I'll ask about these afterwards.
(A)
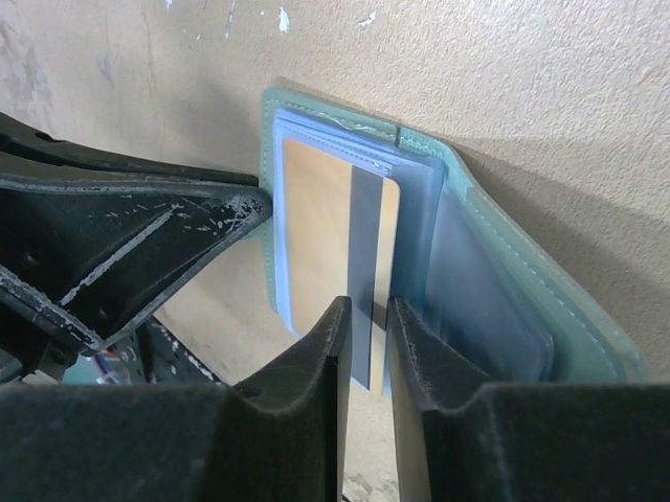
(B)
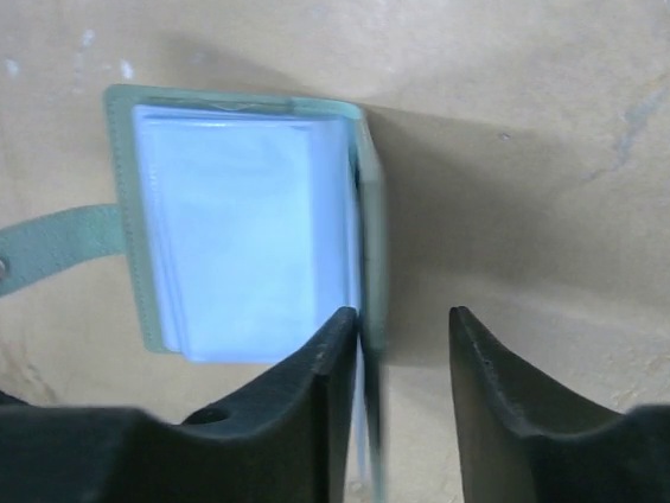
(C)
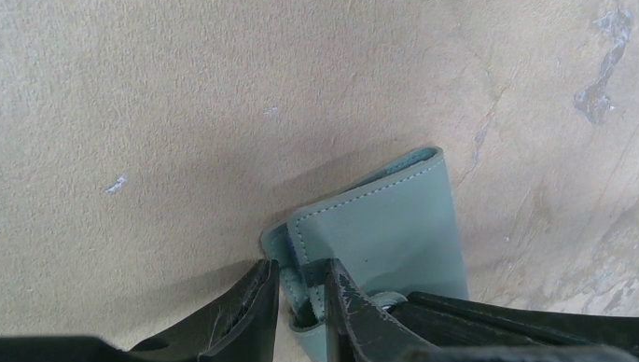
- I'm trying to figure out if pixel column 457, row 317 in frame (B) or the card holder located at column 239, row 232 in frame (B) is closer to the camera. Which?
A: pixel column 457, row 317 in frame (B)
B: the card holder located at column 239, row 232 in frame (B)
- A
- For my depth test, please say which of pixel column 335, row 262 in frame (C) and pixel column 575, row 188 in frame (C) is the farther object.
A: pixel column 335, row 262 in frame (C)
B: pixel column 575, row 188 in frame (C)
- B
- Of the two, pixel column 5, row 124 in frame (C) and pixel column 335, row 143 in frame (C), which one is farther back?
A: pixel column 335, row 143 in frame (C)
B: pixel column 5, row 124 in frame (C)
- A
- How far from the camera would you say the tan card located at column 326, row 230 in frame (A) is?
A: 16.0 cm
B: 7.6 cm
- A
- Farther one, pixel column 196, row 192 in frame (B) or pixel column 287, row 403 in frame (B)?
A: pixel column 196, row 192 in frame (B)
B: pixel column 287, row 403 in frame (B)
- A
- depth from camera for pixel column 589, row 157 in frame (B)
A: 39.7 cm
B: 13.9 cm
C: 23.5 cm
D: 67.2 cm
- B
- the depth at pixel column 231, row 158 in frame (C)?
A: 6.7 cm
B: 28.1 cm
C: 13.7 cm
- C
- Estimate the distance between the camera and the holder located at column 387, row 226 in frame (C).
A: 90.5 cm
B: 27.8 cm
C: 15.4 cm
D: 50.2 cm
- C
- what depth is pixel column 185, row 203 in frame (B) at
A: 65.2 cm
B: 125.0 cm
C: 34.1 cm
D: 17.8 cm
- D
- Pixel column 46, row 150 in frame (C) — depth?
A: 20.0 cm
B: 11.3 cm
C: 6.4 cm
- B
